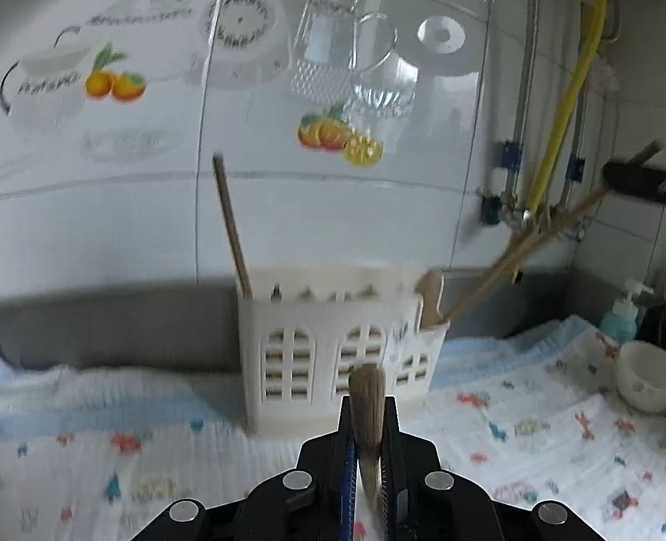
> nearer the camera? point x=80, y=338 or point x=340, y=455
point x=340, y=455
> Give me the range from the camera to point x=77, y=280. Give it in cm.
32.3cm
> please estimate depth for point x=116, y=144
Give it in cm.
29.9cm
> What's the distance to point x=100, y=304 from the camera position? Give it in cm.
32.2cm
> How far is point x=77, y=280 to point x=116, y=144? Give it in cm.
14.4cm
